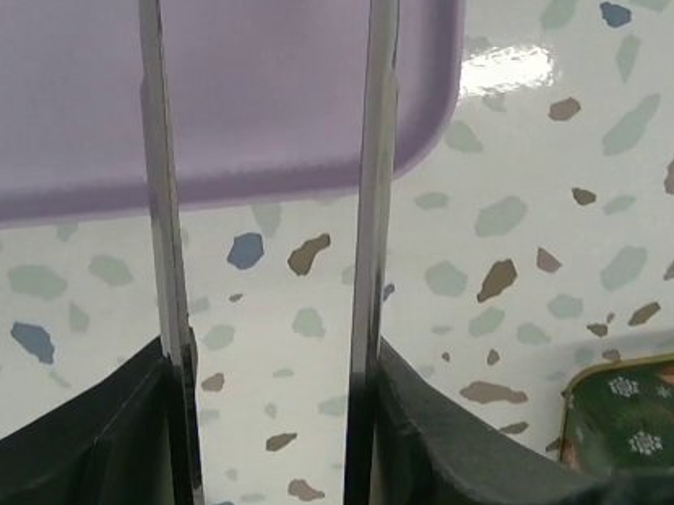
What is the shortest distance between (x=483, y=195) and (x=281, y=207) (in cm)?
7.0

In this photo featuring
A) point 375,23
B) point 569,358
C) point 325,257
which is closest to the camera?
point 375,23

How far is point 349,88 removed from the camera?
19.3 centimetres

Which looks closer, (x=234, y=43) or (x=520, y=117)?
(x=234, y=43)

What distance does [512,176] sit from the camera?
22.0 cm

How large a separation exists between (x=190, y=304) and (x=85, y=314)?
39 mm

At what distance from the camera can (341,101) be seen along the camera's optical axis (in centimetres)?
19.5

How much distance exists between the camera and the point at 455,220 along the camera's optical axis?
0.744 feet

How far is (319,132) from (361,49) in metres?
0.029

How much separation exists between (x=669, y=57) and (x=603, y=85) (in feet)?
0.072

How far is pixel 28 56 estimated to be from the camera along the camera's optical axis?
6.95 inches

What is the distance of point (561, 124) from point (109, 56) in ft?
0.475

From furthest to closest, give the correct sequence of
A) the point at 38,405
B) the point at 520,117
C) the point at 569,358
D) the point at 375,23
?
the point at 569,358 > the point at 38,405 > the point at 520,117 > the point at 375,23

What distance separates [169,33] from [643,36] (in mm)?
146

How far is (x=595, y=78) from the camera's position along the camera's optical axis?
0.671 ft

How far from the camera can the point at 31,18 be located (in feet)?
0.562

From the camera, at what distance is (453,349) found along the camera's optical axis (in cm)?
26.0

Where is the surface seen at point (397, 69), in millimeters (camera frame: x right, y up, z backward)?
(18, 55, -191)

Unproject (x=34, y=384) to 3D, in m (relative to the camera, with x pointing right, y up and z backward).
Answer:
(-0.119, -0.052, -0.244)

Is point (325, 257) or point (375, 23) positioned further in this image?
point (325, 257)

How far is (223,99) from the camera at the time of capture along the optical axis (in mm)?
190

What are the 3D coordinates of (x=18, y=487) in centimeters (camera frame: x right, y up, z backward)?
(-3.2, -2.3, -6.2)

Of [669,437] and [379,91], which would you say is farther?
[669,437]
